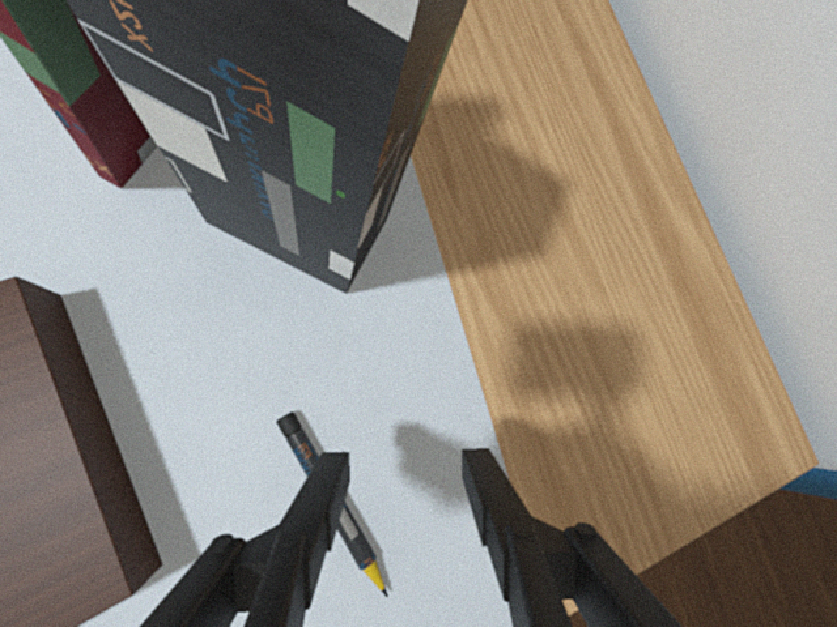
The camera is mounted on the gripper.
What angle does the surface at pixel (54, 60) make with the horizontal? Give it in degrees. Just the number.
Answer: 77
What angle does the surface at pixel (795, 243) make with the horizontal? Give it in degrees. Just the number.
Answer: 90
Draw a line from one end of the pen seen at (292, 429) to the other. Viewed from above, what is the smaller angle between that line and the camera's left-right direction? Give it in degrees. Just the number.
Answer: 58
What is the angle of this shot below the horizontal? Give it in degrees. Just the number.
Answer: 71
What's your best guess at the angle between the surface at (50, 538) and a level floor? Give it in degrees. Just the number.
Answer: 0
